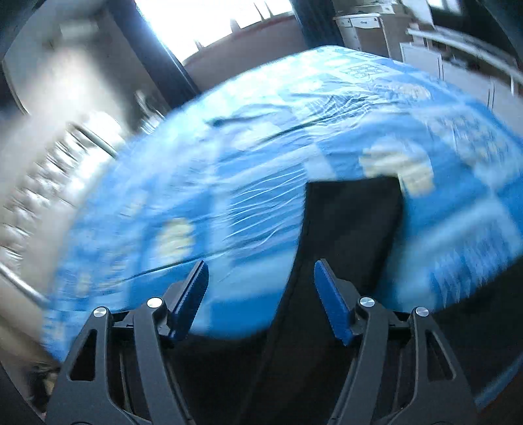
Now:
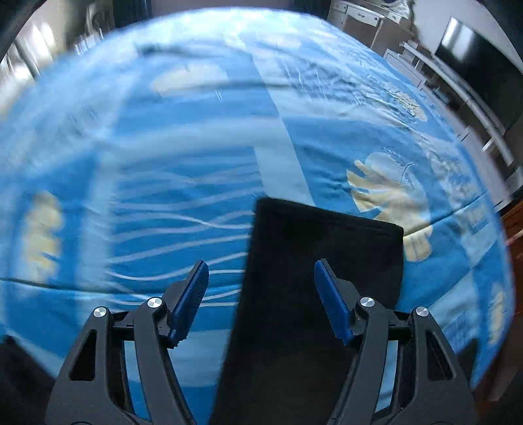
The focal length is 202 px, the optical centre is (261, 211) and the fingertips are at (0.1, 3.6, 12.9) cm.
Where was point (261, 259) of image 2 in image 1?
[311, 210]
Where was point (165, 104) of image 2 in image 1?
[246, 154]
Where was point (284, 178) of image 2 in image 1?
[321, 172]
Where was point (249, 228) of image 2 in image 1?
[304, 199]
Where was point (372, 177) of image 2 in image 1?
[377, 155]
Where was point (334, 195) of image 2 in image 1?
[351, 172]
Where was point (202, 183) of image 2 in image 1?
[277, 187]
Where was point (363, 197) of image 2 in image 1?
[370, 169]
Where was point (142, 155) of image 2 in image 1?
[241, 183]
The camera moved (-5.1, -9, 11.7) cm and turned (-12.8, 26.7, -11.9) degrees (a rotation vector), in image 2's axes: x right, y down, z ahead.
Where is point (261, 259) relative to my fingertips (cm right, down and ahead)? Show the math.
Same point in image 1: (311, 210)
Lens distortion: small
Without the rotation = (311, 210) rotated by (12.8, -26.7, 11.9) degrees = (219, 164)
Shift in y = 164 − 259 = -95 px
Pixels from centre = 164 − 211 = -47 px
Depth = (focal length × move down − pixels from centre × move ahead) / shift = (202 × (-9) − (-47) × 11.7) / (-95) = (-1818 − (-549.9)) / (-95) = -1268.1 / (-95) = 13.3 cm
Right of the camera = (x − centre x) × depth / focal length = (261 − 261) × 13.3 / 202 = 0.0 cm
Down from the camera = (y − centre y) × depth / focal length = (259 − 211) × 13.3 / 202 = 3.2 cm
Offset = (right, down, depth) − fingertips = (0.0, 3.2, 13.3) − (0.1, 3.6, 12.9) = (-0.1, -0.4, 0.4) cm
Between the fingers? maybe
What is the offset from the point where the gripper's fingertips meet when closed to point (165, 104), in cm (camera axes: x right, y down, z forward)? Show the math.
Same point in image 1: (246, 154)
Lens distortion: too large to triangulate
Depth ≈ 21.1 cm
Right of the camera ≈ -12.4 cm
Down from the camera ≈ -13.7 cm
Offset = (right, down, depth) − fingertips = (-12.4, -13.7, 21.1) − (0.1, 3.6, 12.9) = (-12.5, -17.3, 8.2) cm
Between the fingers? no
